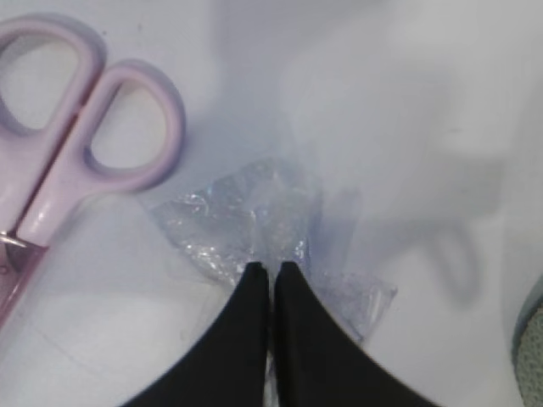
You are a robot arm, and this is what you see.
(1) how far between point (x=358, y=144) and point (x=216, y=215)
(Unit: millimeters)
Solution: 52mm
(2) If I'm looking through this camera, how far away is point (x=358, y=144) in millimeters?
Solution: 137mm
(3) how far away is point (x=314, y=232) from point (x=140, y=85)
(Unit: millimeters)
Solution: 71mm
(4) Is point (x=415, y=336) set back farther from the camera than point (x=140, y=85)?
Solution: yes
(5) Tell me the distance from the viewpoint to point (x=231, y=365). (Unit: millimeters)
Solution: 70mm
(6) Where along the depth axis is point (x=216, y=215), counting from the camera in millimeters?
Solution: 129mm
